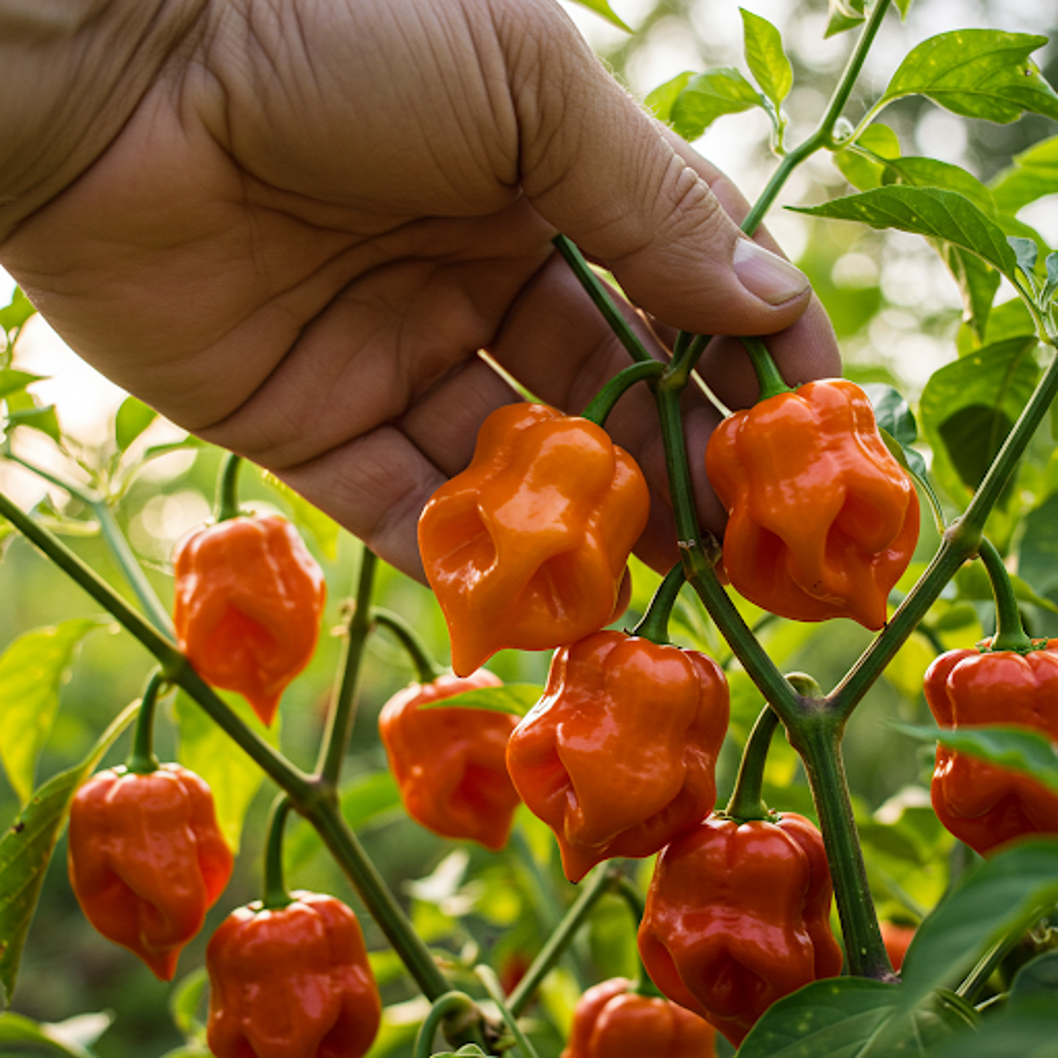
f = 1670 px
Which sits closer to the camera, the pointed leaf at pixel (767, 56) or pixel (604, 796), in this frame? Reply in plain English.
pixel (604, 796)
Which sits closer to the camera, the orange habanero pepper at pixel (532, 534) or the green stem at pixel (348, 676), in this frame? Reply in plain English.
the orange habanero pepper
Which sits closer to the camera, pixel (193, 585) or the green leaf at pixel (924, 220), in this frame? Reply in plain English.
the green leaf at pixel (924, 220)
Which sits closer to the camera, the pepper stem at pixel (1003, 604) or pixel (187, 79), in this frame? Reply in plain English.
the pepper stem at pixel (1003, 604)
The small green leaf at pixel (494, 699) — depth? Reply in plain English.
Approximately 33.1cm.
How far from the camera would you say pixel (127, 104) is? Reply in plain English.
I'd say 35.1cm.
